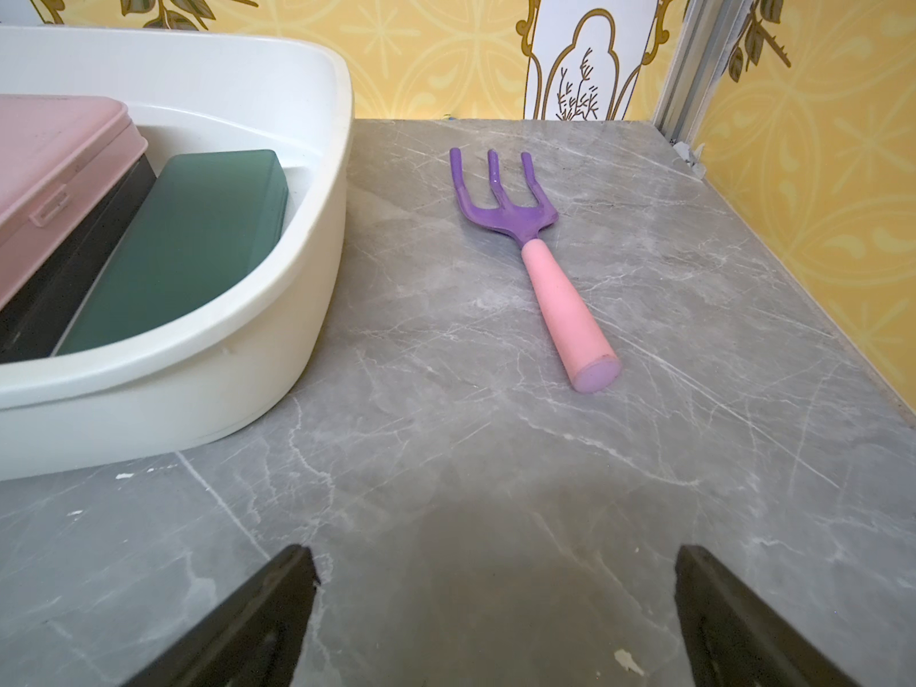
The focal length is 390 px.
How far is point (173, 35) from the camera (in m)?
0.260
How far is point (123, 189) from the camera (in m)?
0.247
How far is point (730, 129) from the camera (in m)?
0.404
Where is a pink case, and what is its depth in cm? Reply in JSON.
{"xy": [27, 158], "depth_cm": 19.7}
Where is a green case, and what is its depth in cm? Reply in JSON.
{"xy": [203, 232], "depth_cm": 21.7}
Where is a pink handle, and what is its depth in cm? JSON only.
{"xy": [588, 359], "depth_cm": 19.1}
